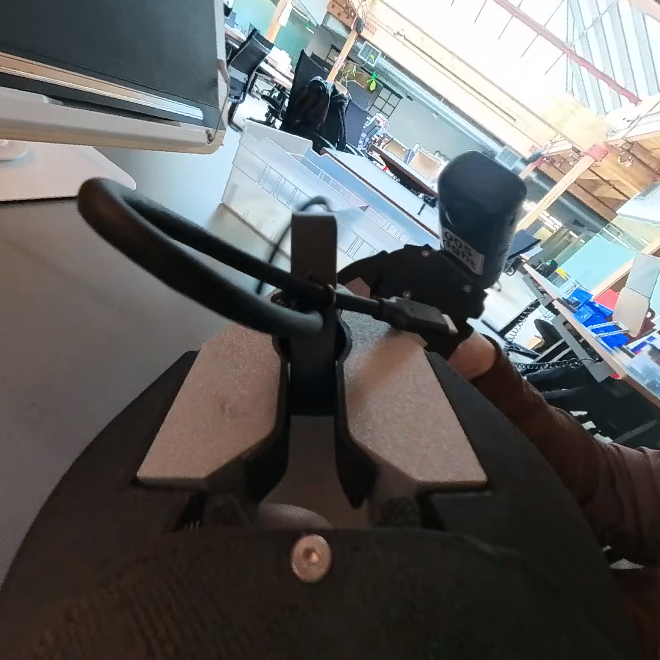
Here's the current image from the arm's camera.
Q: How far is pixel column 452, row 481 from me, looking through this camera? Answer in inches.
A: 2.6 inches
Q: At what distance from the camera does pixel column 428, row 459 appear? Answer in inches.
A: 2.7 inches
Q: Estimate how far from the lens pixel column 92, row 324 is. Answer in inches.
A: 8.0 inches
Q: Give me the depth of pixel column 492, row 316. Answer in inches.
A: 177.5 inches
